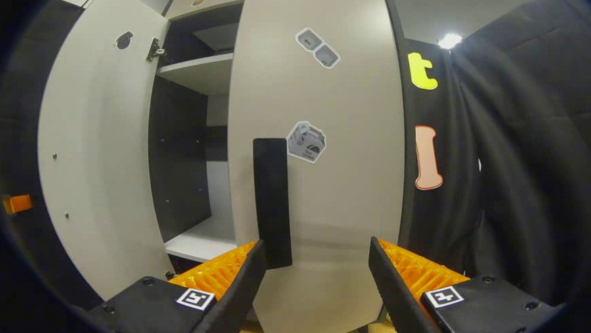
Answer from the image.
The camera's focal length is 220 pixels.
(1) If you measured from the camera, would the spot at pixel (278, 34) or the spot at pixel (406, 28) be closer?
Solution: the spot at pixel (278, 34)
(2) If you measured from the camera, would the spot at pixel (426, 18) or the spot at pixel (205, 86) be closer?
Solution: the spot at pixel (205, 86)
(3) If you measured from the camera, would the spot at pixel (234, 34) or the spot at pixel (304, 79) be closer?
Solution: the spot at pixel (304, 79)
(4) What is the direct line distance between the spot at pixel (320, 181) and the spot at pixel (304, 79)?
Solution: 154 mm
